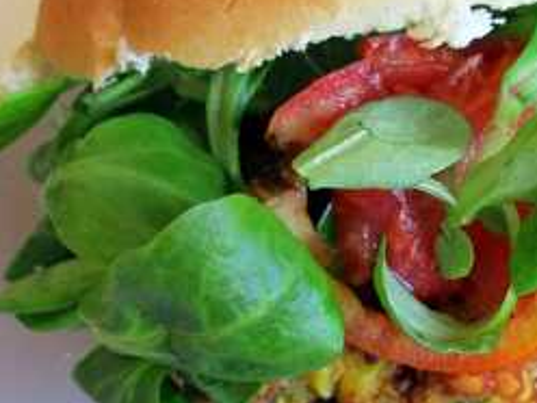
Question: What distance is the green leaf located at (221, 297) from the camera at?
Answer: 8.9 inches.

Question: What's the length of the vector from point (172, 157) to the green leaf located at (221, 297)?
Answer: 1.1 inches.

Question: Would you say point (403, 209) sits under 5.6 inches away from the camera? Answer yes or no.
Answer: No.

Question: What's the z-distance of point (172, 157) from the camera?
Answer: 9.6 inches.

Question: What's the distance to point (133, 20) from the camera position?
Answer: 9.1 inches.

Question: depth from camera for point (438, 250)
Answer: 9.4 inches.

